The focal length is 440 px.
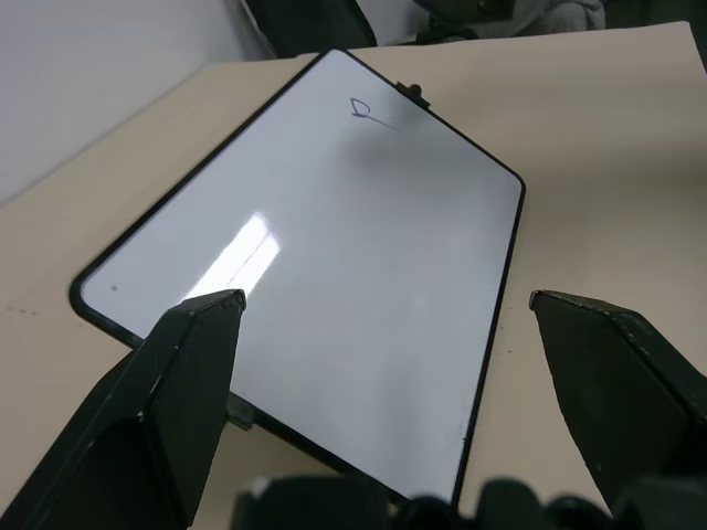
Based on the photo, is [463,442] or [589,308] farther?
[463,442]

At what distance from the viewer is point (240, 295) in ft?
0.338

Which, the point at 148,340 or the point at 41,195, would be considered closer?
the point at 148,340

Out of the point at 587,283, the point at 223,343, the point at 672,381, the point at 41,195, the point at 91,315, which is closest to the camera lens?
the point at 672,381

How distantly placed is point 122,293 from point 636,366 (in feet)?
0.640

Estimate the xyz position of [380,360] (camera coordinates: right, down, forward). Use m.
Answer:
(0.015, 0.050, 0.233)

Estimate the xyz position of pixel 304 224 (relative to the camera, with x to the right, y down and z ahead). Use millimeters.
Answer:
(-29, -26, 255)

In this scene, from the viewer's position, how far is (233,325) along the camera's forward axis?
0.319 feet

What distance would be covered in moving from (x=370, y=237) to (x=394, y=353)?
0.246 ft

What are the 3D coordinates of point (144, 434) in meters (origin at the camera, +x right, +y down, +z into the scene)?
(-0.028, 0.023, 0.059)

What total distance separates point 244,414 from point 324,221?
12.3 centimetres

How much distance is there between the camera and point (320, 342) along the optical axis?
223 mm

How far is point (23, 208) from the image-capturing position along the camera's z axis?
0.554 metres

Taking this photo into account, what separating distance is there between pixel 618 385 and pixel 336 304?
17.5 cm

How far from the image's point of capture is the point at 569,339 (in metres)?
0.087

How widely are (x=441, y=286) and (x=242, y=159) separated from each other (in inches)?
5.73

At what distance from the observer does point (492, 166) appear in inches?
14.36

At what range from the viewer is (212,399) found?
8.0cm

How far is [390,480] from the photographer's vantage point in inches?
8.11

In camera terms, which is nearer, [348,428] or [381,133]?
[348,428]

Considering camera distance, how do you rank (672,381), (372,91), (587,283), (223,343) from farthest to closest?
(372,91), (587,283), (223,343), (672,381)

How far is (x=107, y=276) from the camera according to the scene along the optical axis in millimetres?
195

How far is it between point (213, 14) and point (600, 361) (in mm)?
950
